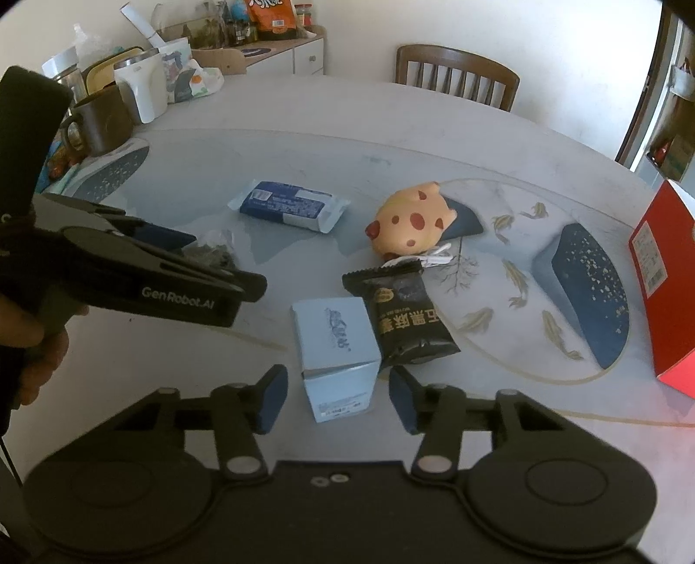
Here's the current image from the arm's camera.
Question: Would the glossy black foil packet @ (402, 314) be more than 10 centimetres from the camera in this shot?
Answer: yep

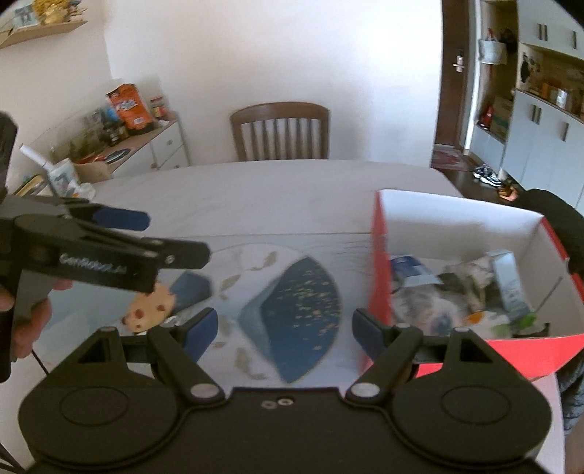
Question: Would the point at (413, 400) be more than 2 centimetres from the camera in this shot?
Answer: yep

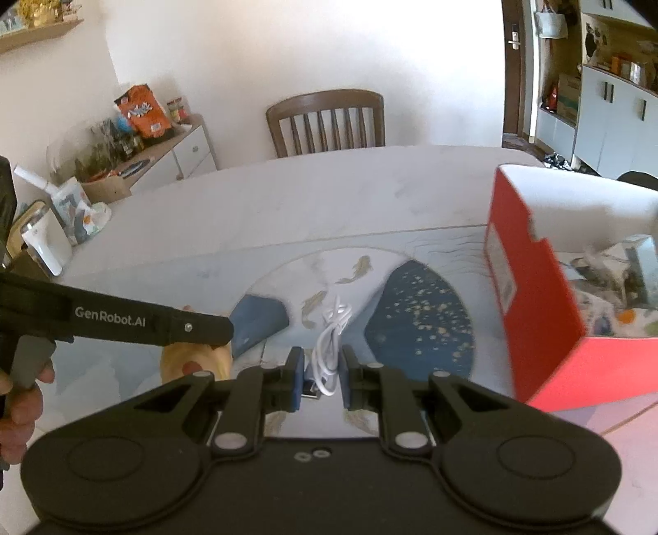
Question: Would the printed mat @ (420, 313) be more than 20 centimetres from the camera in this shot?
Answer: yep

